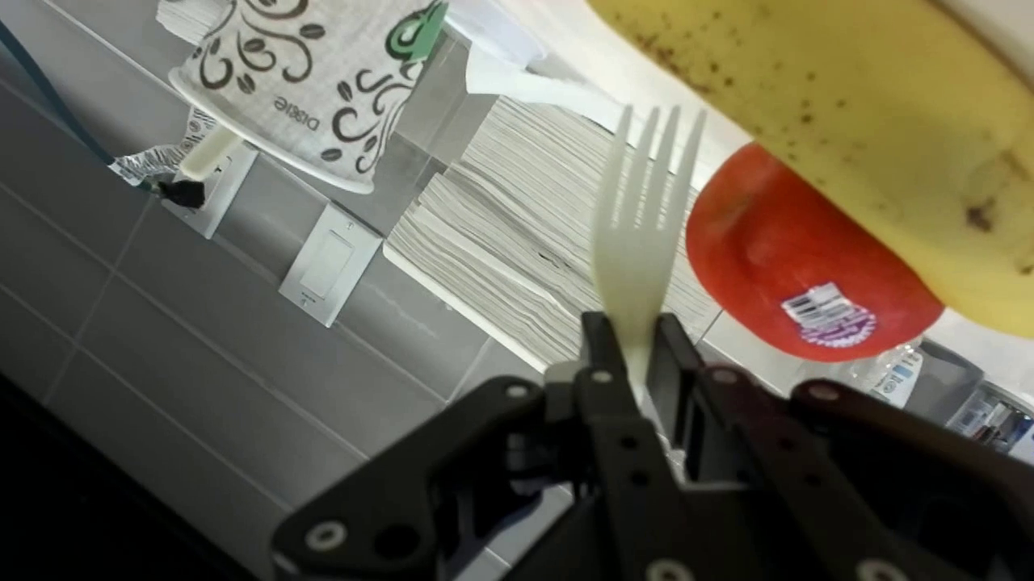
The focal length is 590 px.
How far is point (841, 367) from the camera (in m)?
0.488
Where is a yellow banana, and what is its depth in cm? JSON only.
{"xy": [863, 85], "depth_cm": 10.7}
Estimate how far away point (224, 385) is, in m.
0.674
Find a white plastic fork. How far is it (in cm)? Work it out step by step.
Pixel: (636, 224)
Endpoints: (592, 242), (673, 257)
Size in pixels = sqrt((673 - 592)^2 + (257 - 242)^2) = 82 px
True size: about 2.3 cm
Distance from the camera = focal length * true size / size in pixels = 590 * 2.3 / 82 = 16.5 cm
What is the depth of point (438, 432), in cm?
10.6
